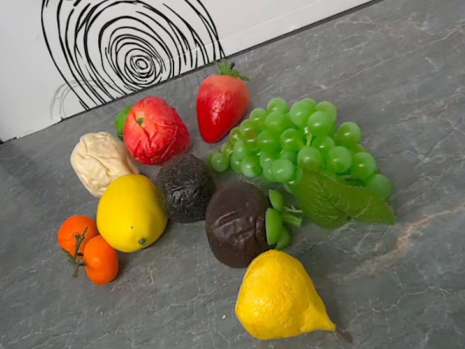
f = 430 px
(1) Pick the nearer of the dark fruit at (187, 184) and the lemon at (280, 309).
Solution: the lemon
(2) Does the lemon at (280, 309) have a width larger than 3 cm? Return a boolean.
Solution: true
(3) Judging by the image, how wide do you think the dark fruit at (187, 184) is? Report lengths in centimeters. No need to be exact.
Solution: 5 cm
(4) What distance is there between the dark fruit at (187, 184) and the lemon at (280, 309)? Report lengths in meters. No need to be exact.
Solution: 0.15 m
